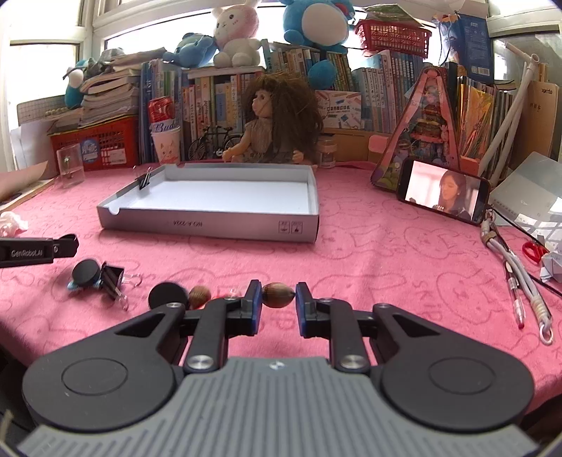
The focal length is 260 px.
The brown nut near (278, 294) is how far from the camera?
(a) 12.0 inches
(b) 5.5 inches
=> b
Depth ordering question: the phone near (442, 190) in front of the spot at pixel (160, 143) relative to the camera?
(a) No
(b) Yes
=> b
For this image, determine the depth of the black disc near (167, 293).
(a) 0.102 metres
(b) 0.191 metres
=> b
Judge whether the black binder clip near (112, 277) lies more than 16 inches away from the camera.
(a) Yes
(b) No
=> b
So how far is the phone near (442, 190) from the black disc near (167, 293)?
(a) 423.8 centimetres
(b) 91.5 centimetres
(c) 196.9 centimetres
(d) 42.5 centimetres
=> d
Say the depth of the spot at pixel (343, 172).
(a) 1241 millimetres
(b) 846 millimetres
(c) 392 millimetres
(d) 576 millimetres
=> d
